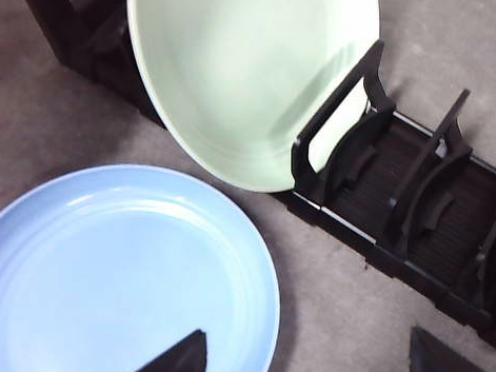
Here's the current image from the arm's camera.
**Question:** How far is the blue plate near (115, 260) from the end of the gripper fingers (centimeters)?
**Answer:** 24

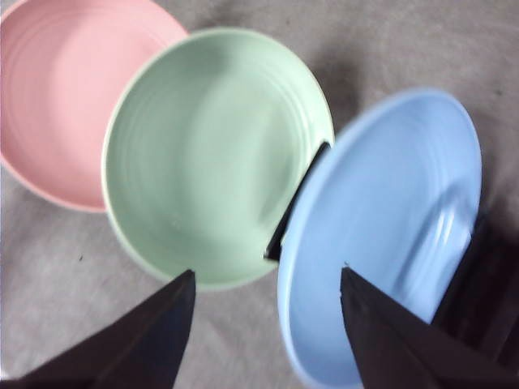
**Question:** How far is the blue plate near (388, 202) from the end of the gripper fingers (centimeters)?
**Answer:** 16

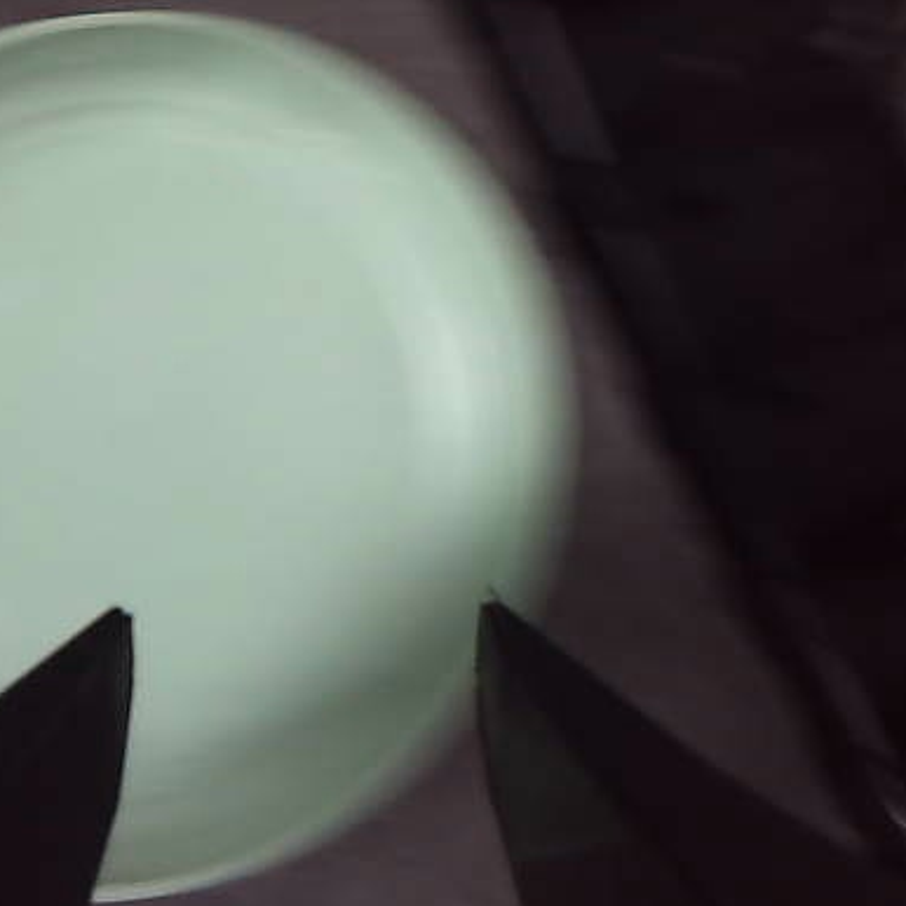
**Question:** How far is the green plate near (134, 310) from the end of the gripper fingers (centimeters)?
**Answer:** 17

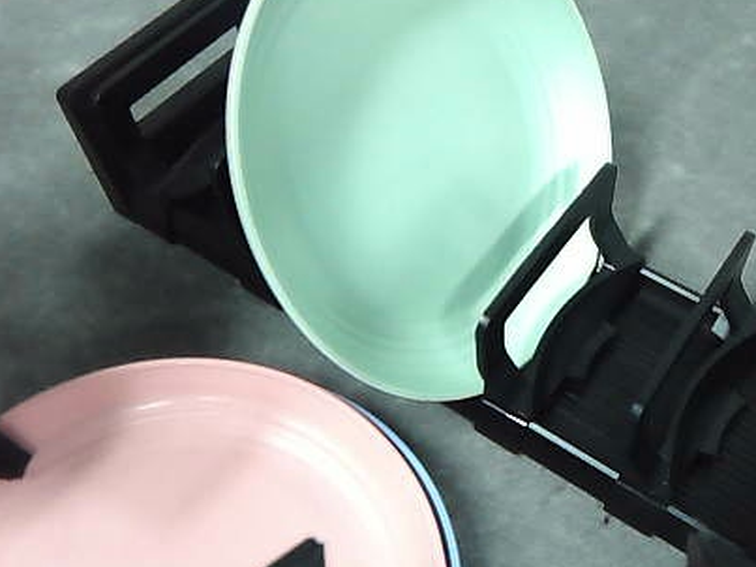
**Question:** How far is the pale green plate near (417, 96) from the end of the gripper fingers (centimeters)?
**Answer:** 28

